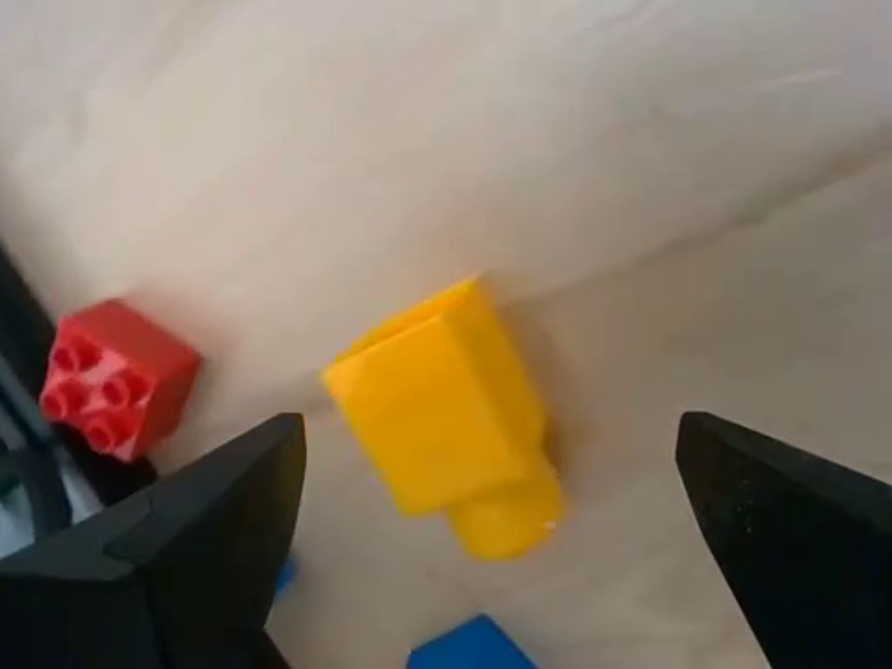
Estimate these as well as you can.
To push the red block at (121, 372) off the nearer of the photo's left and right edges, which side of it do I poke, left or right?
Right
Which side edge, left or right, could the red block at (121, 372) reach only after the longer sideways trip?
Right
